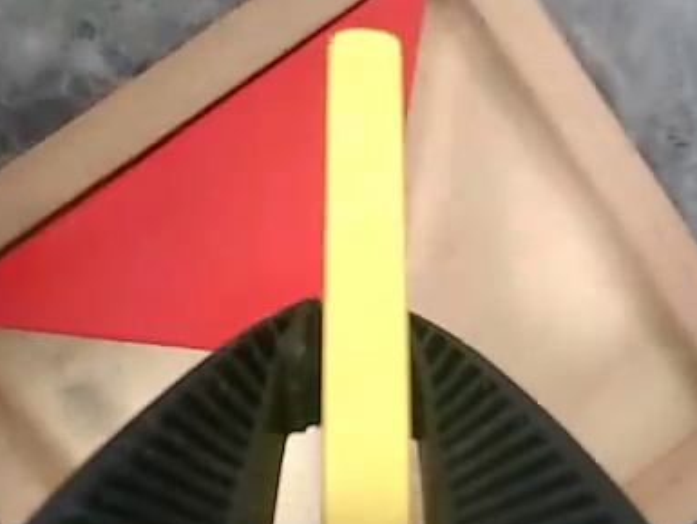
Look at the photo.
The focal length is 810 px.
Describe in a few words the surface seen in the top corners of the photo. Mottled grey surface
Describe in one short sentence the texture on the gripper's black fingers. The fingers are covered in parallel ridges.
Point (15,350) — depth (centimeters)? It's about 14.1cm away.
Of point (105,488) and the square wooden tray @ (612,242), which lies nearer to the camera? Should be point (105,488).
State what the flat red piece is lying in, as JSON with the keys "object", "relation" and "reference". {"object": "flat red piece", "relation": "in", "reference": "wooden tray"}
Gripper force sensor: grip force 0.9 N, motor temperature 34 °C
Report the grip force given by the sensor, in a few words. 0.9 N
How far off is the red triangle @ (212,231) from whoever took this picture (centimeters)? 13.4cm.
camera to point (560,278) distance pls
Measure in centimeters. Maybe 14.7cm.
